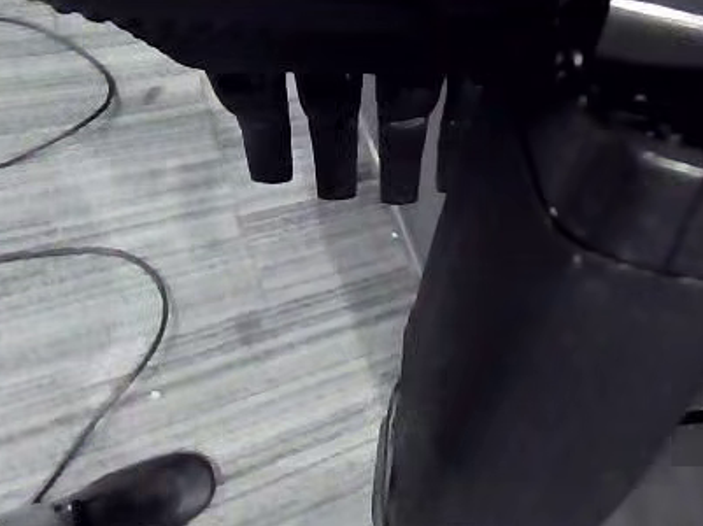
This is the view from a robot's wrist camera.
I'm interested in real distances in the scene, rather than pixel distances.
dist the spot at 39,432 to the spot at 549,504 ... 24.3 in
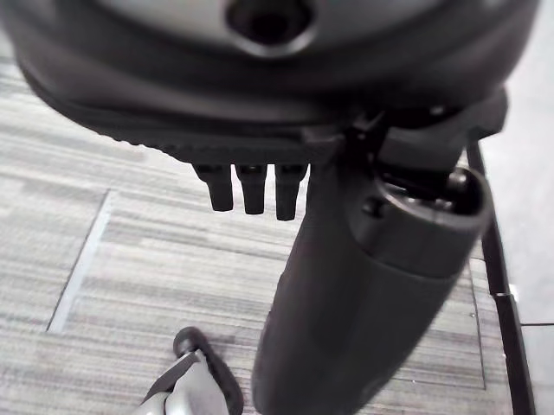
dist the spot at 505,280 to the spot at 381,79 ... 36.8 in
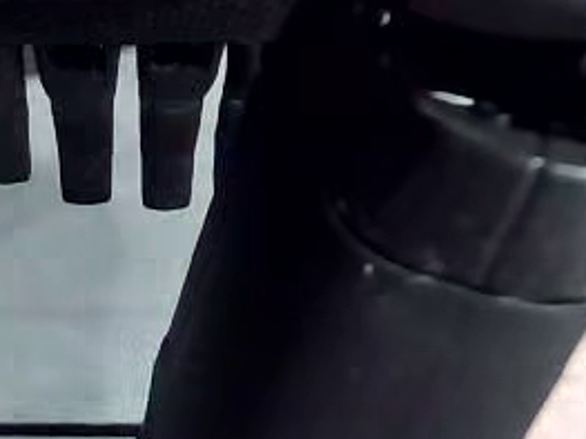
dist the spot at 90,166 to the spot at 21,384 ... 8.8 in
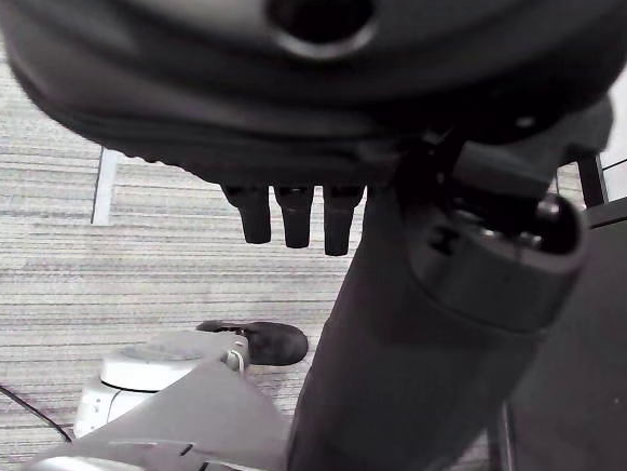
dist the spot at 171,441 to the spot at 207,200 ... 20.0 in
